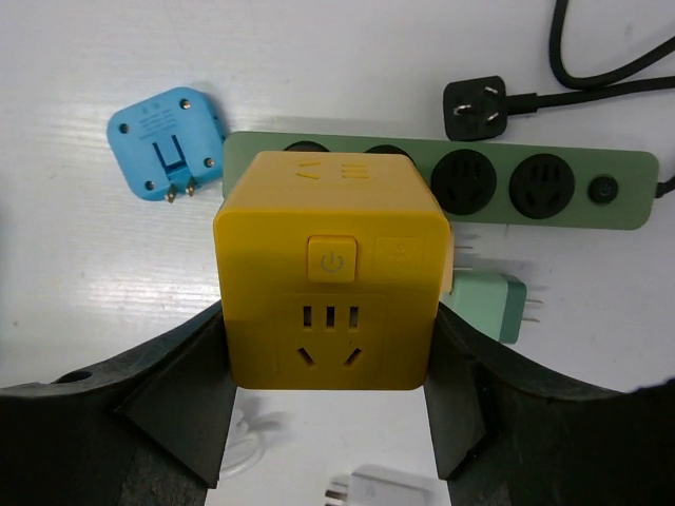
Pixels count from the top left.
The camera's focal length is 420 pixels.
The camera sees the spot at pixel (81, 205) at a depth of 0.27 m.
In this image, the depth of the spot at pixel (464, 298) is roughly 0.25 m.
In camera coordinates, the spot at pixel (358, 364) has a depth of 0.12 m.
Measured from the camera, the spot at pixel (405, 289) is 0.11 m away.
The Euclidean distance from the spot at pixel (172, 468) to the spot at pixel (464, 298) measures 0.20 m.
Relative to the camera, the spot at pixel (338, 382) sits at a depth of 0.12 m.
